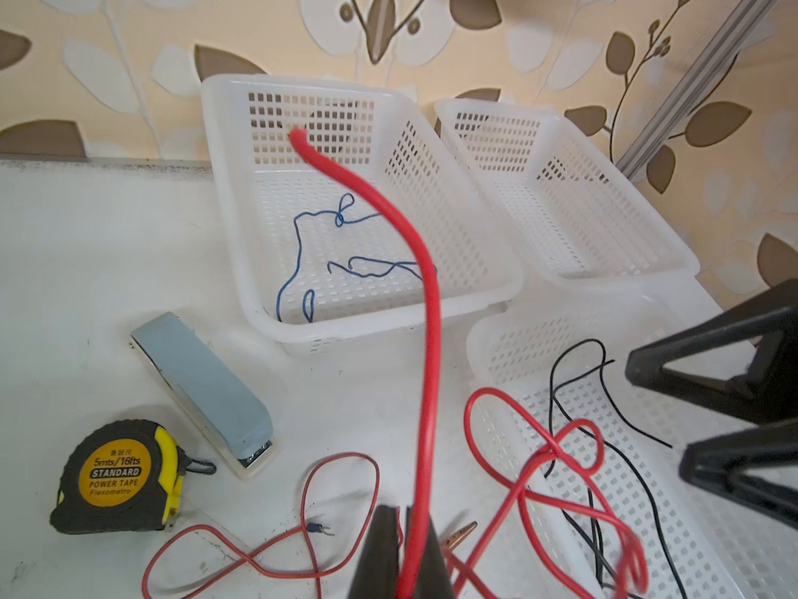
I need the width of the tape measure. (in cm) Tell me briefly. A grasp on the tape measure requires a jaw opening of about 8.0 centimetres.
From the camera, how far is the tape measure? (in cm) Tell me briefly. The tape measure has a depth from the camera of 24.4 centimetres.
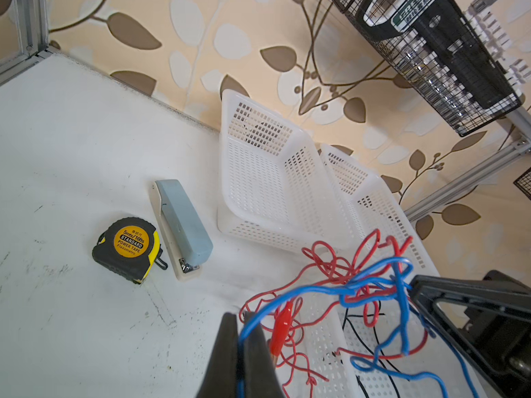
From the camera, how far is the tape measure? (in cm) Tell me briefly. The tape measure has a depth from the camera of 28.7 centimetres.
